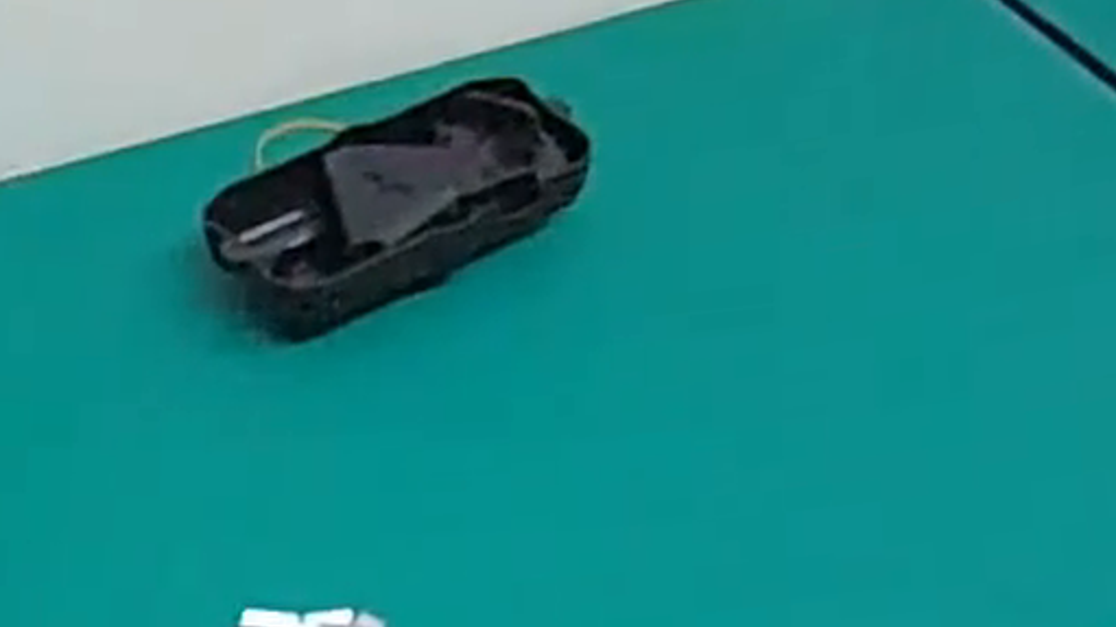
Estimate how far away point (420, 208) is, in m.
0.49
